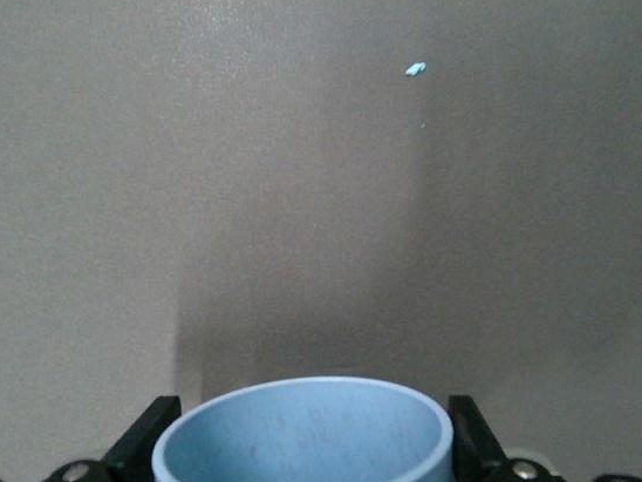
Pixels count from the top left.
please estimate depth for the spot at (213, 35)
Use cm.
17.1 cm.
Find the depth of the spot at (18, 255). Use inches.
6.7 in.
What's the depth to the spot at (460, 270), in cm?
16.2 cm.
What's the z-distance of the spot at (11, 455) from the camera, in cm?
16.7 cm.
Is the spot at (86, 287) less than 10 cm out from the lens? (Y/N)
N.
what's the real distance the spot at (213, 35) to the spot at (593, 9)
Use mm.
140 mm.
